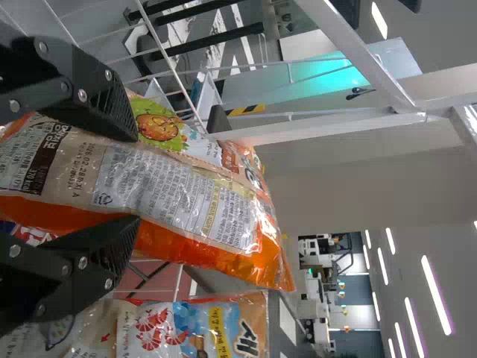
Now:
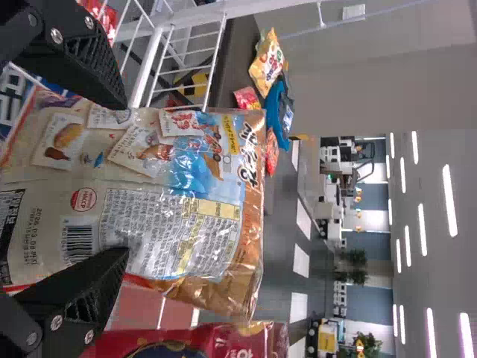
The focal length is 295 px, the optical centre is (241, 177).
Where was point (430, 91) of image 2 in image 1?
[400, 191]
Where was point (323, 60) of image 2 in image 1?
[298, 164]
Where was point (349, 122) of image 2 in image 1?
[327, 221]
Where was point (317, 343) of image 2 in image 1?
out of view
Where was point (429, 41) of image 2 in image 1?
[392, 148]
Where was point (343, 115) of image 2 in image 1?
[321, 215]
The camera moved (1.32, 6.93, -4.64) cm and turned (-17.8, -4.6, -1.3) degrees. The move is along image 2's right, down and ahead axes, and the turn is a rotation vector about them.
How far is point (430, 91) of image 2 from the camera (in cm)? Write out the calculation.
Same point in image 1: (400, 191)
Lens distortion: small
With the camera's turn undone = (400, 191) rotated by (17.8, 4.6, 1.3) degrees = (439, 100)
Shift in x = 439 - 430 = 9 px, too small to triangulate
Depth ~ 159.6 cm
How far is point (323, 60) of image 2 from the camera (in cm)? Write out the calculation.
Same point in image 1: (298, 164)
Lens distortion: small
With the camera's turn undone = (298, 164) rotated by (17.8, 4.6, 1.3) degrees = (329, 68)
Shift in y = 68 - 60 = 8 px, too small to triangulate
Depth ~ 163.0 cm
